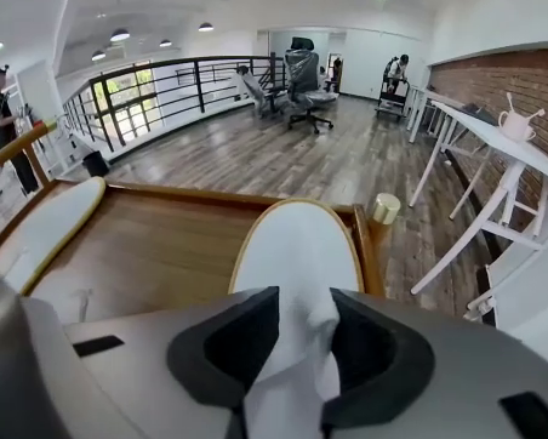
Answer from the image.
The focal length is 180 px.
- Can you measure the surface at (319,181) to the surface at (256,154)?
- 0.74 m
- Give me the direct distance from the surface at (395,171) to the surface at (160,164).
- 2.38 m
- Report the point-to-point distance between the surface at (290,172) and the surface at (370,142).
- 1.31 m
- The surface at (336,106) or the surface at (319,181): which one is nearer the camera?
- the surface at (319,181)
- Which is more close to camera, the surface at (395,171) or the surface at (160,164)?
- the surface at (395,171)
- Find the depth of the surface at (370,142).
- 1.99 m
